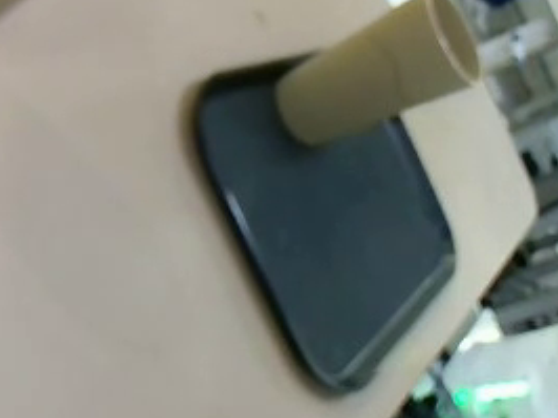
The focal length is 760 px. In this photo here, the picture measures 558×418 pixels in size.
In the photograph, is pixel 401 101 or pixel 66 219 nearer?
pixel 66 219

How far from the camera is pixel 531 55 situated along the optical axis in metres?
2.461

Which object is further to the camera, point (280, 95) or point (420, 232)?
point (420, 232)

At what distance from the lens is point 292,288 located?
0.569 meters

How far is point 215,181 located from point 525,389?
66.9 centimetres

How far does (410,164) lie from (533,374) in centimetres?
40.7

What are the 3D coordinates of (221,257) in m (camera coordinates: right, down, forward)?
(-0.040, 0.033, 0.520)

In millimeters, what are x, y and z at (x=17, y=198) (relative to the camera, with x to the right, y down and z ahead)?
(-143, -7, 403)

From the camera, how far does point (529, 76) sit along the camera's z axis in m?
2.590

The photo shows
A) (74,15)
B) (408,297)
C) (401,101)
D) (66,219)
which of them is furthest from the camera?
(408,297)

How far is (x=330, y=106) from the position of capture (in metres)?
0.609

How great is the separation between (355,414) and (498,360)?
559 mm

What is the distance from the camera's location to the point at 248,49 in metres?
0.639

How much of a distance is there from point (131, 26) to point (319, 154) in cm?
21.9

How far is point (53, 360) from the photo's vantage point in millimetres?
384

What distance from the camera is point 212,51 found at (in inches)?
23.55

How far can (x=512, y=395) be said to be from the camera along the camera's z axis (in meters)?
1.017

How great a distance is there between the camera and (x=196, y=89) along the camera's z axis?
565 millimetres

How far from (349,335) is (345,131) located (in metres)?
0.167

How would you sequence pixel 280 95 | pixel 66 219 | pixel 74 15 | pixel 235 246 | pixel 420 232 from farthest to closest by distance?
1. pixel 420 232
2. pixel 280 95
3. pixel 235 246
4. pixel 74 15
5. pixel 66 219

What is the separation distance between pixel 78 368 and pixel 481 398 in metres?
0.777

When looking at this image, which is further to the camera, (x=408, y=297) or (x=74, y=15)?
(x=408, y=297)

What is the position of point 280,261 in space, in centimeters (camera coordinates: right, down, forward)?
(0.1, 3.9, 56.9)
